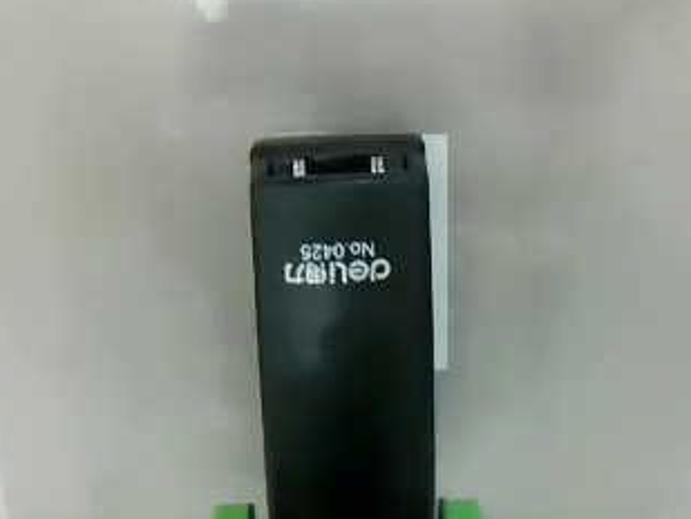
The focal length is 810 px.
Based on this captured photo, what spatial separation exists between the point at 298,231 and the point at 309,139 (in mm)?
17

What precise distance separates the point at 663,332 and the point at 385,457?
0.08m

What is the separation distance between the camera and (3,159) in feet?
0.52

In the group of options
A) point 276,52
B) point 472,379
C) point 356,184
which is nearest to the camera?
point 356,184

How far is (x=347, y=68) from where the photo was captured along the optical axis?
153mm

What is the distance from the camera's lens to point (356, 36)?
0.15m

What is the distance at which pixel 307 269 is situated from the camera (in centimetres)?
12.4

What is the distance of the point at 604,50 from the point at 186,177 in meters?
0.09

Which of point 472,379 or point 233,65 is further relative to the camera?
point 472,379

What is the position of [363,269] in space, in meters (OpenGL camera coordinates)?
(0.003, -0.002, -0.125)

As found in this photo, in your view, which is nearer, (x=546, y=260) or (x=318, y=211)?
(x=318, y=211)

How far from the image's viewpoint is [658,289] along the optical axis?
0.17 metres

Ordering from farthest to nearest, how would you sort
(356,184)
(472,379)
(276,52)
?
(472,379)
(276,52)
(356,184)

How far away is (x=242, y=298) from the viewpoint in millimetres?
167

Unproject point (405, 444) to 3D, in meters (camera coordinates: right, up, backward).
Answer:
(0.010, -0.029, -0.127)

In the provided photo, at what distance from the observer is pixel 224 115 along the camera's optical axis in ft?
0.51

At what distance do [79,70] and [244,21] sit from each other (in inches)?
1.35

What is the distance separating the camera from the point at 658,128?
0.16m

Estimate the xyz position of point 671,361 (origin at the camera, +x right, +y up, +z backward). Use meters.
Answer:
(0.074, -0.022, -0.172)

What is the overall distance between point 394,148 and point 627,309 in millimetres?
73

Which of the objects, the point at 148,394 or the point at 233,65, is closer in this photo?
the point at 233,65

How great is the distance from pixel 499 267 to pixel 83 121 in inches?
3.51

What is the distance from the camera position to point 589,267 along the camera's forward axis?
0.17m
